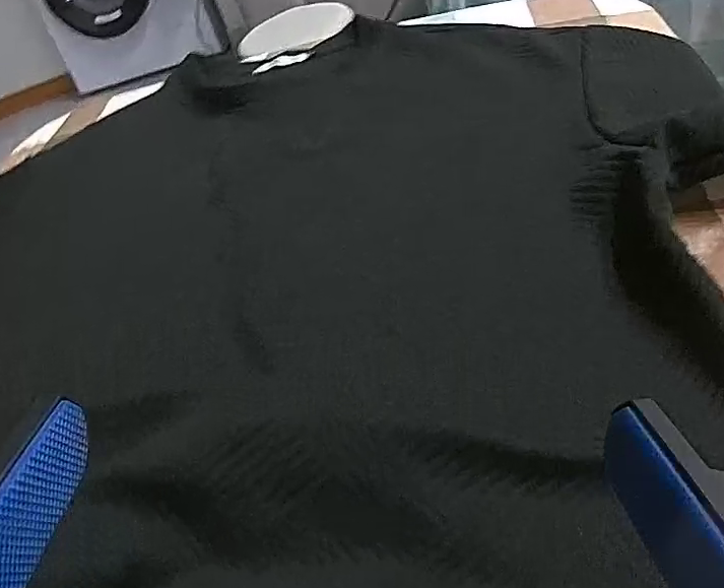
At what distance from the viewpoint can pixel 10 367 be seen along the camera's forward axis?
1.113ft

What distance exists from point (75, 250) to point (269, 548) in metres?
0.282

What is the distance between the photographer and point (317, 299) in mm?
318

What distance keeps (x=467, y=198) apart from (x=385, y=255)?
5.9 centimetres

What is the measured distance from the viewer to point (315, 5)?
4.978 ft

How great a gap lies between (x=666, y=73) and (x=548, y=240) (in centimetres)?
18.7

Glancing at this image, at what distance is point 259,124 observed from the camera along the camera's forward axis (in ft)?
1.573

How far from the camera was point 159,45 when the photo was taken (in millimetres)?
1990

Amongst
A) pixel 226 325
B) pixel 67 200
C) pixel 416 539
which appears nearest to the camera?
pixel 416 539

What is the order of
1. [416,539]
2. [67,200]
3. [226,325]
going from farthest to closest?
[67,200], [226,325], [416,539]

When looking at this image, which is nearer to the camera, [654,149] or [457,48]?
[654,149]

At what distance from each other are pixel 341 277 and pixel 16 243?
11.60 inches

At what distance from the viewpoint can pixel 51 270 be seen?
15.89 inches

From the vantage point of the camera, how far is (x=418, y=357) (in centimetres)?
27.0

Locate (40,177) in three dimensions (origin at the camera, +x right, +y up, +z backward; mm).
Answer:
(-303, 104, -524)

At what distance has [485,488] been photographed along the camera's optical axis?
21.8cm

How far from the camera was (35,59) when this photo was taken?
216.7 cm

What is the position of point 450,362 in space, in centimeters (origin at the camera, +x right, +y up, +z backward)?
(3.8, -2.9, -26.5)

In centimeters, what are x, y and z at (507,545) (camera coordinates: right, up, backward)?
(5.1, -8.9, -20.3)

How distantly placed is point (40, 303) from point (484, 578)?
1.069ft

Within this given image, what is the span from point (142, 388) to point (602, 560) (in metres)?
0.221

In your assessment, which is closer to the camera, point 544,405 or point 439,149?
point 544,405

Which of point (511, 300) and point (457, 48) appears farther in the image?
point (457, 48)
